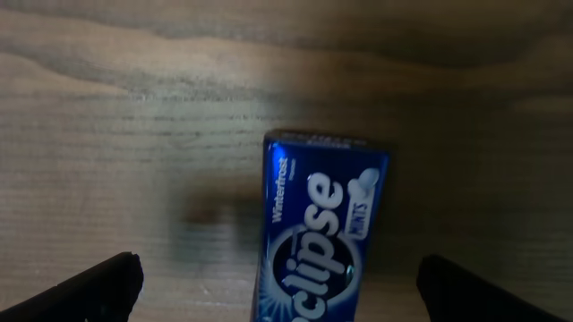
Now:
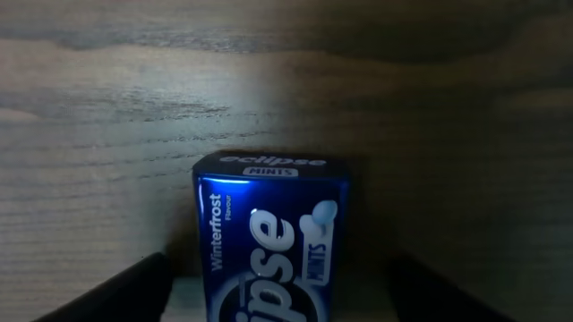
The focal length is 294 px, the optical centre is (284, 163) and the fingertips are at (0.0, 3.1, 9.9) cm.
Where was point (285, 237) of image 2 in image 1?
[335, 197]
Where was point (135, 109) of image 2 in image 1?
[209, 90]
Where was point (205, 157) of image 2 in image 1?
[268, 132]
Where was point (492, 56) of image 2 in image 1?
[510, 66]
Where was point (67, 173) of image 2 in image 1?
[144, 140]
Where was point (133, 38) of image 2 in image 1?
[216, 31]
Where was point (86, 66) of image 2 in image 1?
[174, 52]
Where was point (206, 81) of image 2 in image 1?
[272, 71]
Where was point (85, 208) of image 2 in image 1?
[155, 172]
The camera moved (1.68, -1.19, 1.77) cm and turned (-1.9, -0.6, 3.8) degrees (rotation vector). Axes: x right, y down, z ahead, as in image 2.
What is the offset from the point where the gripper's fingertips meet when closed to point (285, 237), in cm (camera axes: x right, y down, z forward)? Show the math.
In image 1: (335, 197)
Lens distortion: small
With the camera's turn undone = (335, 197) rotated by (1.9, 0.6, -3.8) degrees = (340, 184)
Shift in x = 340 - 285 = 55 px
Pixels from centre = 340 - 284 = 56 px
Depth = (focal length · move right - pixels from centre · move ahead) / shift = (294 · 1.68 - 56 · 1.77) / 55 = (493.92 - 99.12) / 55 = 394.8 / 55 = 7.2 cm
Right of the camera = (x - centre x) · depth / focal length = (285 - 284) · 7.2 / 294 = 0.0 cm
Down from the camera = (y - centre y) · depth / focal length = (237 - 163) · 7.2 / 294 = 1.8 cm
Offset = (right, down, depth) - fingertips = (0.0, 1.8, 7.2) - (0.0, 3.1, 9.9) = (0.0, -1.3, -2.7) cm
Would closing now pinch that exact spot? no
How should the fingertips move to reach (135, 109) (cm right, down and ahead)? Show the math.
In image 1: (209, 90)
Lens distortion: small
With the camera's turn undone = (209, 90) rotated by (1.9, 0.6, -3.8) degrees = (207, 85)
Shift in x = 207 - 135 = 72 px
Pixels from centre = 207 - 284 = -77 px
Depth = (focal length · move right - pixels from centre · move ahead) / shift = (294 · 1.68 - (-77) · 1.77) / 72 = (493.92 - (-136.29)) / 72 = 630.21 / 72 = 8.8 cm
Right of the camera = (x - centre x) · depth / focal length = (135 - 284) · 8.8 / 294 = -4.5 cm
Down from the camera = (y - centre y) · depth / focal length = (109 - 163) · 8.8 / 294 = -1.6 cm
Offset = (right, down, depth) - fingertips = (-4.5, -1.6, 8.8) - (0.0, 3.1, 9.9) = (-4.5, -4.7, -1.1) cm
Would closing now pinch that exact spot? no
